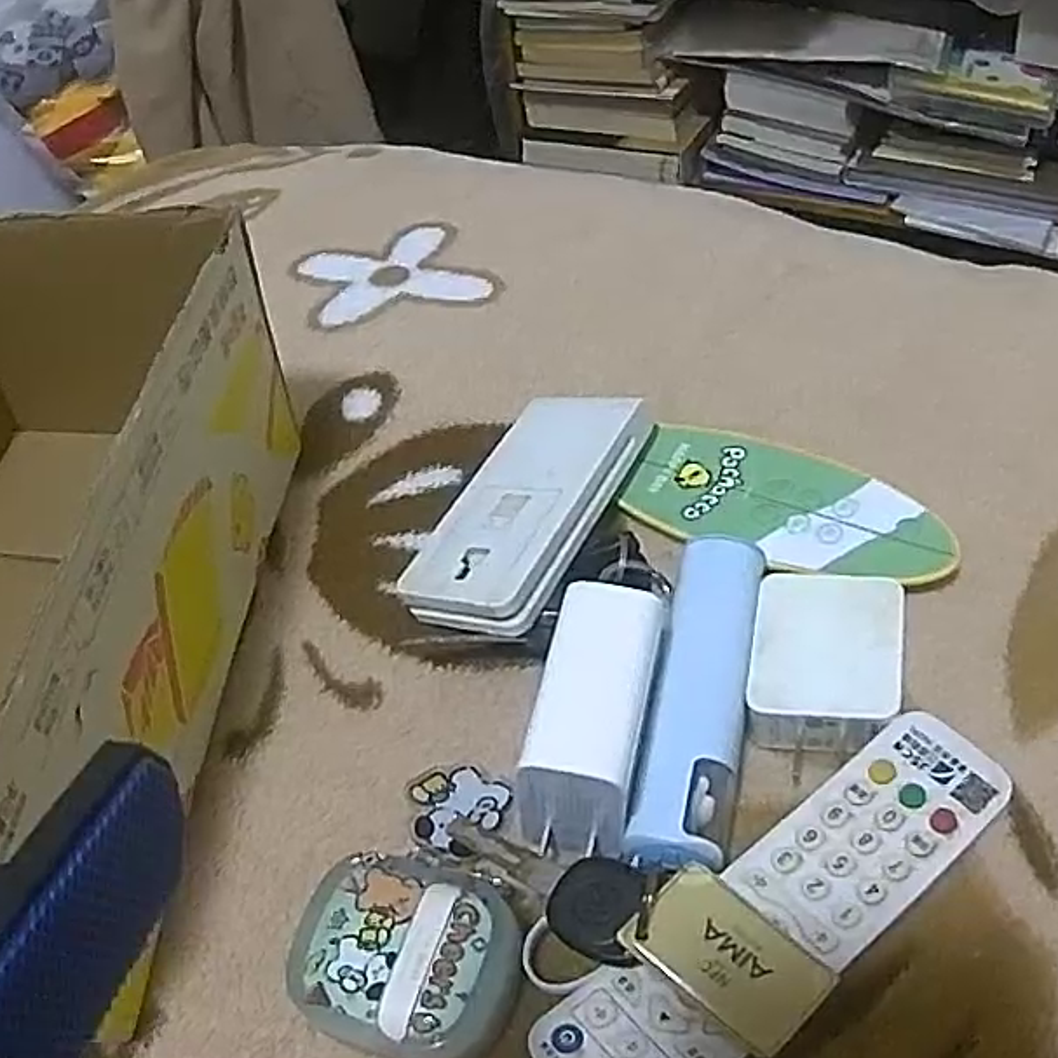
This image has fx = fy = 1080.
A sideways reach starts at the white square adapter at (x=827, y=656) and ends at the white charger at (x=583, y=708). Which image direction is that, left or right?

left

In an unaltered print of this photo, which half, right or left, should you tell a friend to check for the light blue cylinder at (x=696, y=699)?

right

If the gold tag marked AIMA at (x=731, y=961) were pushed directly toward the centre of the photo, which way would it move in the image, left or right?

left

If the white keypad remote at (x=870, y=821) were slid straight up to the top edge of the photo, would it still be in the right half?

yes

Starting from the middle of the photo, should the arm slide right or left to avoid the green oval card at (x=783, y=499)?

left

